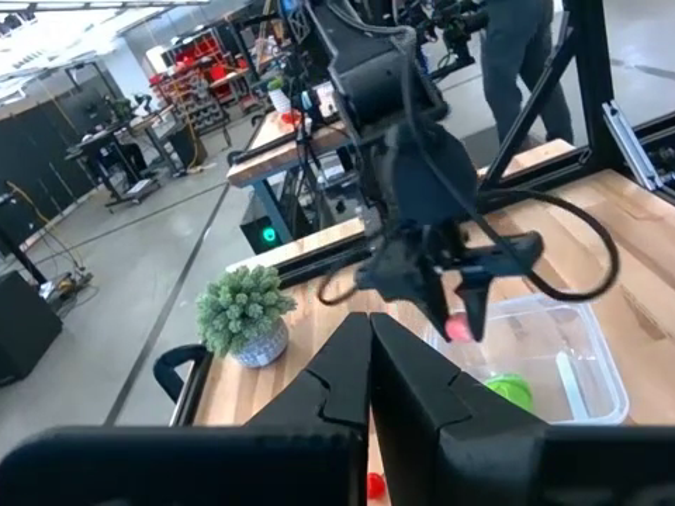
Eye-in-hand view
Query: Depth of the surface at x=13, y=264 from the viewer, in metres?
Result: ~3.606 metres
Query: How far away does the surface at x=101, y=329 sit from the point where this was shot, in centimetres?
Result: ~279.0 centimetres
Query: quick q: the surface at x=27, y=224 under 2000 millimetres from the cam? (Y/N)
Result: N
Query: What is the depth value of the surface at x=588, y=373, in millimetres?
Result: ~455 millimetres
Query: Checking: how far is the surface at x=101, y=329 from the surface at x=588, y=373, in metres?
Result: ~2.916 metres
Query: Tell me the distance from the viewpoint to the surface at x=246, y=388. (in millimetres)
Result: ~643 millimetres
